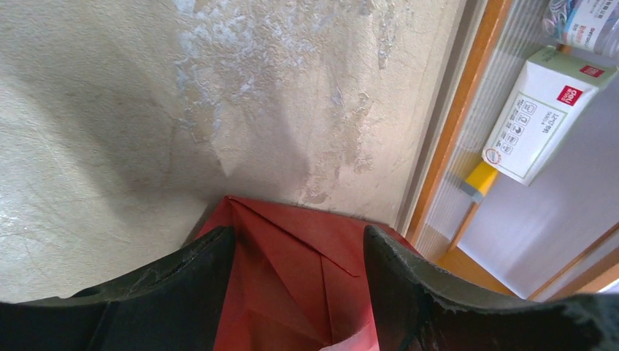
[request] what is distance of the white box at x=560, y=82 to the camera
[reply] 24.0 centimetres
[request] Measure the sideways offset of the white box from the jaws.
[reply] Right 19.8 centimetres
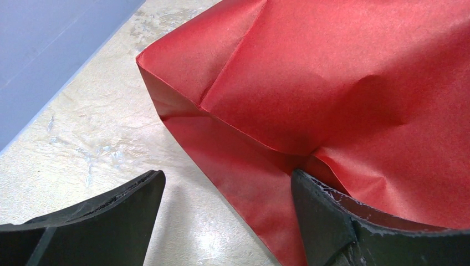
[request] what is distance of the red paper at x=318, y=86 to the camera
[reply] 10.6 centimetres
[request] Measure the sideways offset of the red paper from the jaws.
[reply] Right 4.3 centimetres
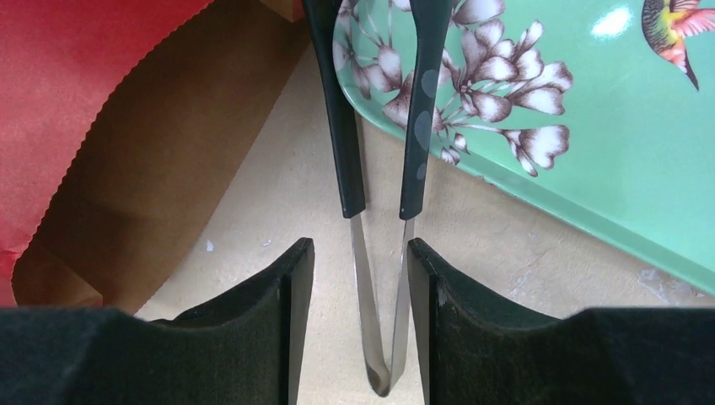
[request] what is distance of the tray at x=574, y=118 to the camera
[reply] 18.9 centimetres
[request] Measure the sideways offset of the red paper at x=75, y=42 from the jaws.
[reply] Left 8.3 centimetres
